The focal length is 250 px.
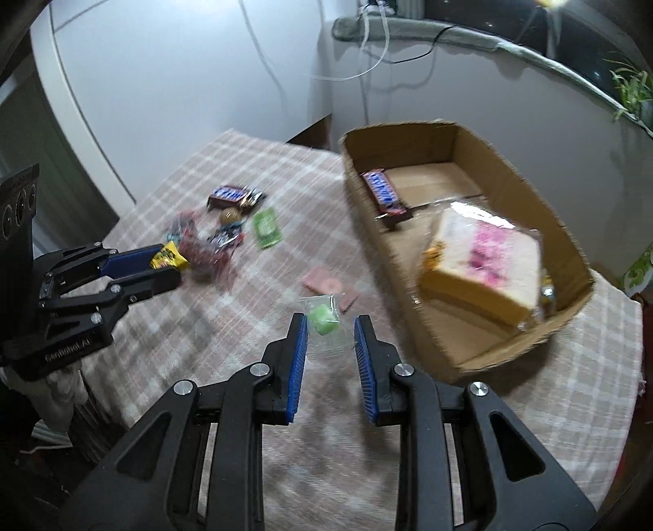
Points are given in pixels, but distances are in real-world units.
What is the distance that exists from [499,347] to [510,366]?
25 millimetres

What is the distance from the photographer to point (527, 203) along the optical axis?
190 mm

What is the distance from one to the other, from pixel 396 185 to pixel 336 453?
10.60 inches

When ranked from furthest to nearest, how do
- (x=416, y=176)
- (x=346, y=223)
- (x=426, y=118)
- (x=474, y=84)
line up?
1. (x=426, y=118)
2. (x=474, y=84)
3. (x=416, y=176)
4. (x=346, y=223)

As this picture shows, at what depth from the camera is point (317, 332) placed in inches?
4.80

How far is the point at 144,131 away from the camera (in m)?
0.309

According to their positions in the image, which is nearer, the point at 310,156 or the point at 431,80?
the point at 310,156

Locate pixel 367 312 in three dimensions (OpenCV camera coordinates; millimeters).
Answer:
(32, 44, 200)

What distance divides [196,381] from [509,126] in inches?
28.21

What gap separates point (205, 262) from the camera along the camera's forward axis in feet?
0.707

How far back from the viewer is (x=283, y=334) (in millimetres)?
197

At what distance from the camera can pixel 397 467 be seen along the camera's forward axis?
0.125 metres

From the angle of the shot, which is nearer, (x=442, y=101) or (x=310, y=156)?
(x=310, y=156)

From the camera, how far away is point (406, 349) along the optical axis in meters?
0.179

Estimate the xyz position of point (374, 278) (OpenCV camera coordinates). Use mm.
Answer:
(41, 18, 218)

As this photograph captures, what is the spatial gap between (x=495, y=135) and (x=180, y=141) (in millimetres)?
692

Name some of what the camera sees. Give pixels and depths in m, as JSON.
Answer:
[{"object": "yellow packet", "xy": [169, 257], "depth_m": 0.159}, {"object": "wrapped bread pack", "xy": [486, 262], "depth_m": 0.166}, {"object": "cardboard box", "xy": [433, 339], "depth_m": 0.125}, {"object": "green candy", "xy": [323, 320], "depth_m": 0.123}, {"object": "chocolate bar", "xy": [384, 198], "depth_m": 0.234}]

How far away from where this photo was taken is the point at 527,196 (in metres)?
0.188
